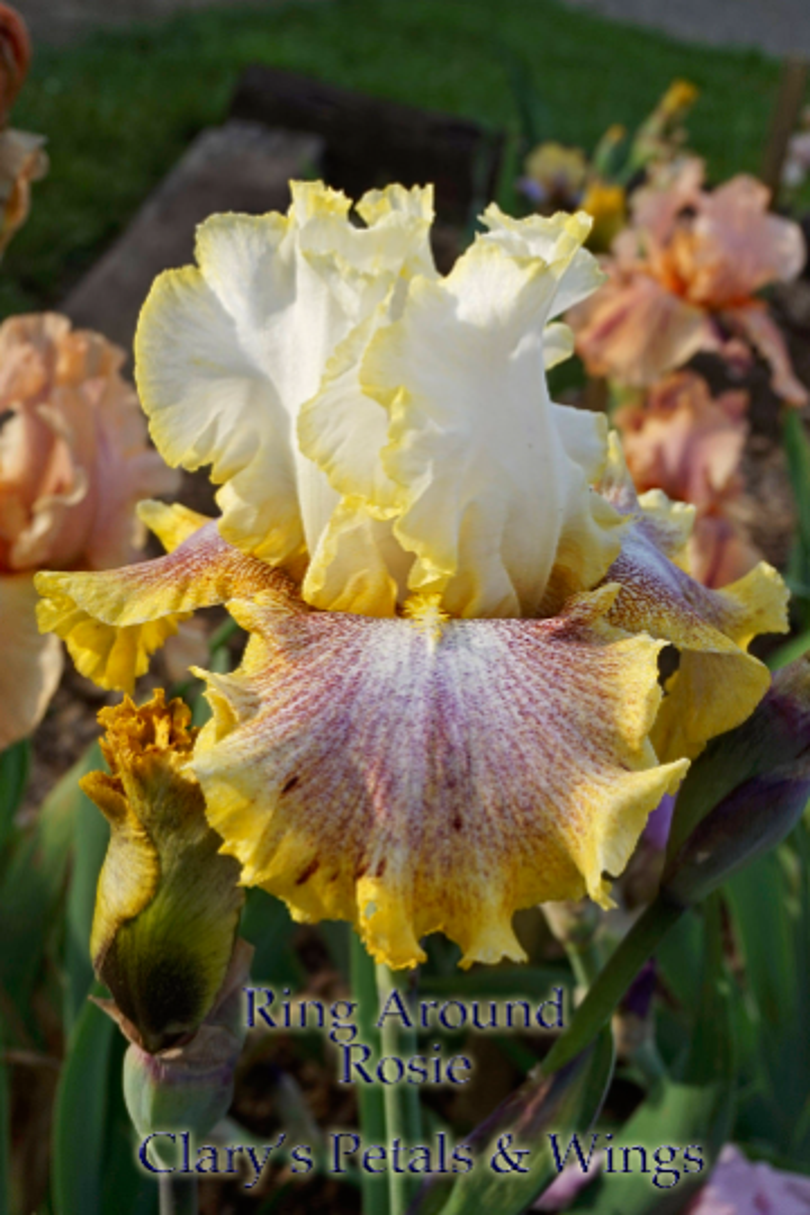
camera to the ruffled petal seen at x=430, y=768 distance pls Answer: 13.2 inches
Estimate depth: the flower stalk seen at x=399, y=1092. Answer: 15.9 inches
How long does the ruffled petal seen at x=430, y=768 measure from end to end? Answer: 3.6 inches
I want to know how far the flower stalk seen at x=399, y=1092 is from the ruffled petal seen at x=430, y=768. Answer: 4.2 inches
